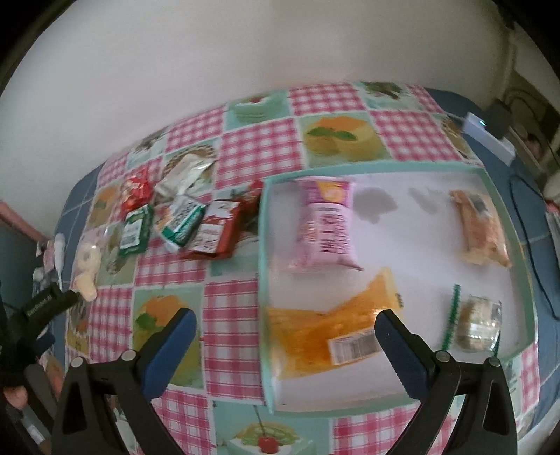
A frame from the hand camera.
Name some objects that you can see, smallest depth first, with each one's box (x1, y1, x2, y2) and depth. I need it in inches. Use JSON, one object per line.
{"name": "orange snack package", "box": [268, 267, 400, 379], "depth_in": 5.6}
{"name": "pink snack package", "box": [290, 176, 363, 271], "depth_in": 6.8}
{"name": "white tray", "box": [259, 166, 534, 415], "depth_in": 7.9}
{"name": "red brown snack package", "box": [180, 200, 242, 260], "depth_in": 8.3}
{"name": "clear green snack package", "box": [155, 196, 206, 252], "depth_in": 9.0}
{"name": "red brown snack package", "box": [235, 180, 263, 220], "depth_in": 9.3}
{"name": "clear green snack package", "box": [118, 204, 154, 257], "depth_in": 9.7}
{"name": "red candy package", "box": [122, 168, 154, 213], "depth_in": 10.6}

